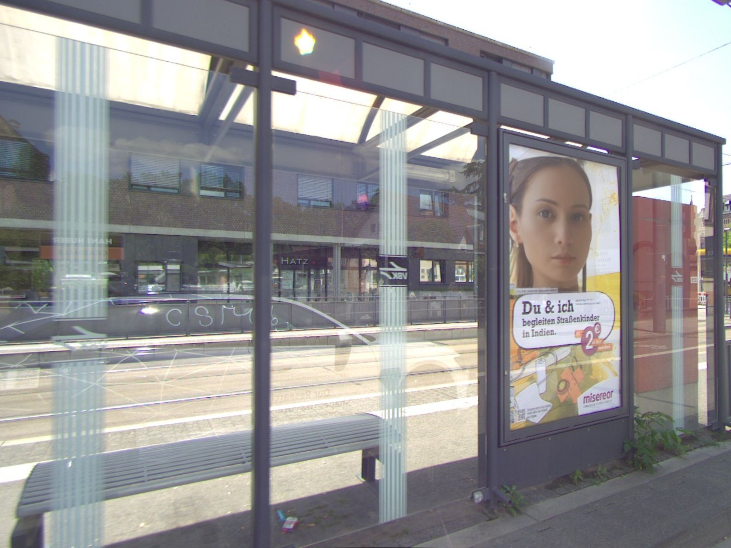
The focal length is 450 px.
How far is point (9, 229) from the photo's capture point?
1654mm

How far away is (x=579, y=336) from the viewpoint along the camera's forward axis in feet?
9.98

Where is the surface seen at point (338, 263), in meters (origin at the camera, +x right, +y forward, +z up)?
(-1.50, 25.21, 0.58)

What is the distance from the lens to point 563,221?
2991 millimetres

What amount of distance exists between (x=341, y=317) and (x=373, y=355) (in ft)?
15.4

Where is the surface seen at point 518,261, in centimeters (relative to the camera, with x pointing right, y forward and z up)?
(97, 280, 7)

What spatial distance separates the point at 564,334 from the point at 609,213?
38.2 inches

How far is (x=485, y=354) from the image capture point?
9.78 meters

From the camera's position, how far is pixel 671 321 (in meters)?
3.64

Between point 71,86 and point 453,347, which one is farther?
point 453,347

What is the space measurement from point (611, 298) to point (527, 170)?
1.20 m

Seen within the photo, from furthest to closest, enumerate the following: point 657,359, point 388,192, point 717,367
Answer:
1. point 717,367
2. point 657,359
3. point 388,192

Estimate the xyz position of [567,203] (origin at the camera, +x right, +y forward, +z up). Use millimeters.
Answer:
(1380, 3011, 461)

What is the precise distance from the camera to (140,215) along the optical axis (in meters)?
20.5

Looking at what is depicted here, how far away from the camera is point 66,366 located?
8943mm

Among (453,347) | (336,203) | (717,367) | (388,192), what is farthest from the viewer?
(336,203)

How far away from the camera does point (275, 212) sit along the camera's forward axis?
23.2 meters

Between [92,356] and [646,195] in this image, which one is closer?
[646,195]

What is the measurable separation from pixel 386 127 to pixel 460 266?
27.3 meters

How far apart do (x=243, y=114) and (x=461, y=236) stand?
27.4 metres

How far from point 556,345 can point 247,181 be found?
7.12 ft

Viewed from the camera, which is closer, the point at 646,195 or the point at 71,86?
the point at 71,86

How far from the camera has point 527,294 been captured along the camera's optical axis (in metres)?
2.84
